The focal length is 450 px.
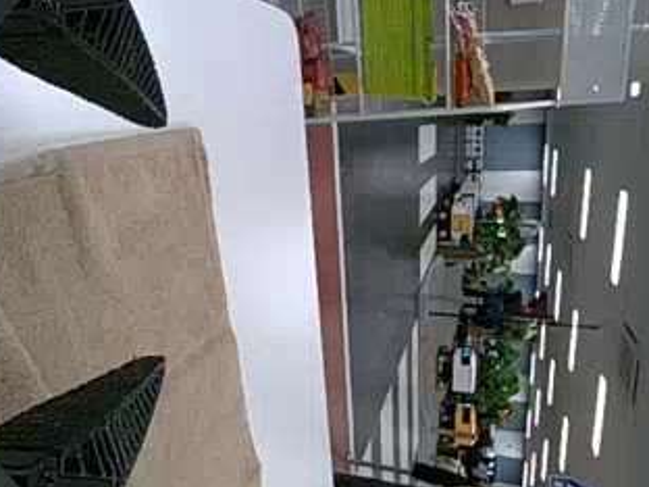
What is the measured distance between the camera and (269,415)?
561 millimetres

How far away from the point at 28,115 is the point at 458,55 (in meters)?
1.28

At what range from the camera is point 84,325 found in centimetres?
30.2

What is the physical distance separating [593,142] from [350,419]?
635.7 cm

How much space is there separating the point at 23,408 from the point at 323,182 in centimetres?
275.5

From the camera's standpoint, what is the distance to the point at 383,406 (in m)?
4.81

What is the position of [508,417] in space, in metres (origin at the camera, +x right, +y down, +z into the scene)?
(3.985, 3.759, 9.526)

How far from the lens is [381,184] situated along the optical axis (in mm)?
4431

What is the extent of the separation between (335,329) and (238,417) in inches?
110.75

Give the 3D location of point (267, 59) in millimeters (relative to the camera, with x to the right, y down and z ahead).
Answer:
(-66, -214, 524)

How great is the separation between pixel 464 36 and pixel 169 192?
1.20 metres

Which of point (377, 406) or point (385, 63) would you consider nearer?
point (385, 63)

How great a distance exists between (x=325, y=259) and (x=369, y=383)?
1.71m

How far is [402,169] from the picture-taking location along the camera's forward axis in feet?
17.53

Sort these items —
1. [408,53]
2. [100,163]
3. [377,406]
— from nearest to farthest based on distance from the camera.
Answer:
1. [100,163]
2. [408,53]
3. [377,406]

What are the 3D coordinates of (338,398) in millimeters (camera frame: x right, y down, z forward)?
(106, 1164, 3382)

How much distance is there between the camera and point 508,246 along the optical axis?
8902mm

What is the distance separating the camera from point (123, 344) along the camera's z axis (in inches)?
13.19

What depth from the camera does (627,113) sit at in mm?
5544

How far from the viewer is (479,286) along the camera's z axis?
9.25m

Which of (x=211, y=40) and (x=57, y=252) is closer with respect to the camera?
(x=57, y=252)

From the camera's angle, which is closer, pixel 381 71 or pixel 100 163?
pixel 100 163

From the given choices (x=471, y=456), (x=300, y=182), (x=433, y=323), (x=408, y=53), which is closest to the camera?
(x=300, y=182)
